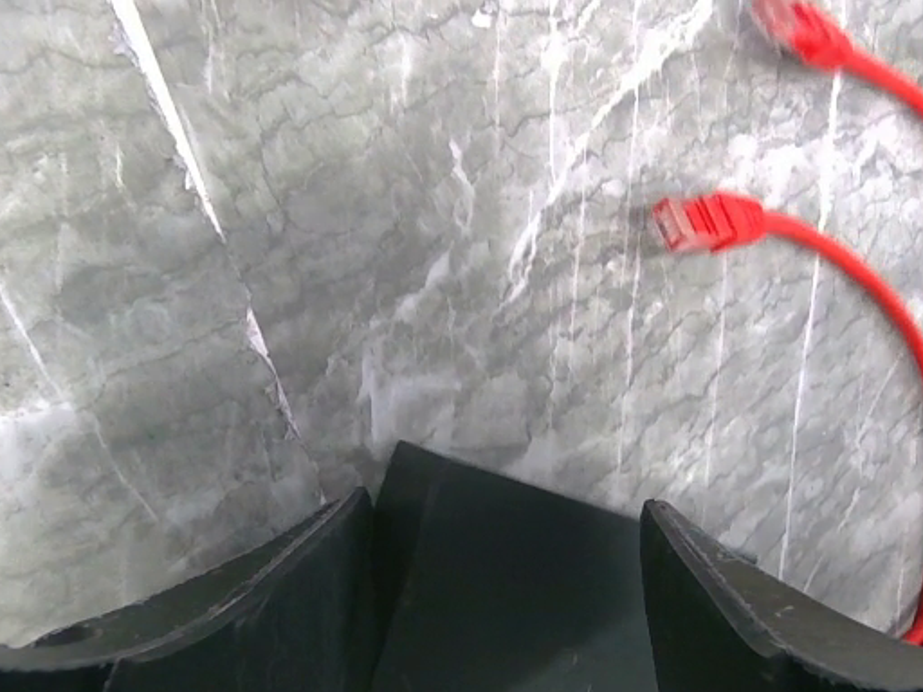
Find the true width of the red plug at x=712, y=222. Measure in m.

0.015 m

